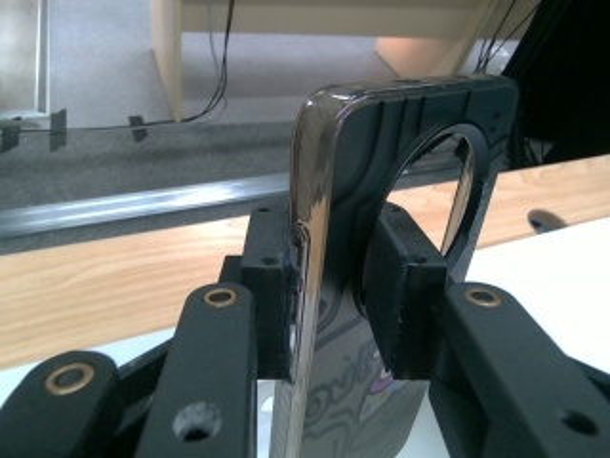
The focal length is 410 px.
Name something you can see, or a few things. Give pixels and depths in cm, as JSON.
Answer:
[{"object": "phone case", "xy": [340, 287], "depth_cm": 9.2}]

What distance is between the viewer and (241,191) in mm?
1291

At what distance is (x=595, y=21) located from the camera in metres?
1.213

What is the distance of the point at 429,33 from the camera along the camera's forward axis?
1.607m

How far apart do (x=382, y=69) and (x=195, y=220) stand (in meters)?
1.359

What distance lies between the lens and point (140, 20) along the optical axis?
1.932 meters

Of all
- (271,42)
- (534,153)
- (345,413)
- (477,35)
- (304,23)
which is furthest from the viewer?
(271,42)

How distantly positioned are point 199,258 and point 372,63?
1.997 m

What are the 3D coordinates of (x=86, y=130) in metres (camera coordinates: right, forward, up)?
(-0.742, 1.352, 0.334)

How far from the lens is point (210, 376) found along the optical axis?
56 mm

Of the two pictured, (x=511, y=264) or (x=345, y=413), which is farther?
(x=511, y=264)

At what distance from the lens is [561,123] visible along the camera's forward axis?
4.735 ft

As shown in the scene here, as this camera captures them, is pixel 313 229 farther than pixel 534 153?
No

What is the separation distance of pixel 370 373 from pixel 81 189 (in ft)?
4.181

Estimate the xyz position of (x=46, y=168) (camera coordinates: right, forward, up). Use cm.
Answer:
(-78.6, 120.3, 18.3)

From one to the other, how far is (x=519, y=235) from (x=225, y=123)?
1.268 meters

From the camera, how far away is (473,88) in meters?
0.093

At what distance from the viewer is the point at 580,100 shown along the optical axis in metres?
1.353
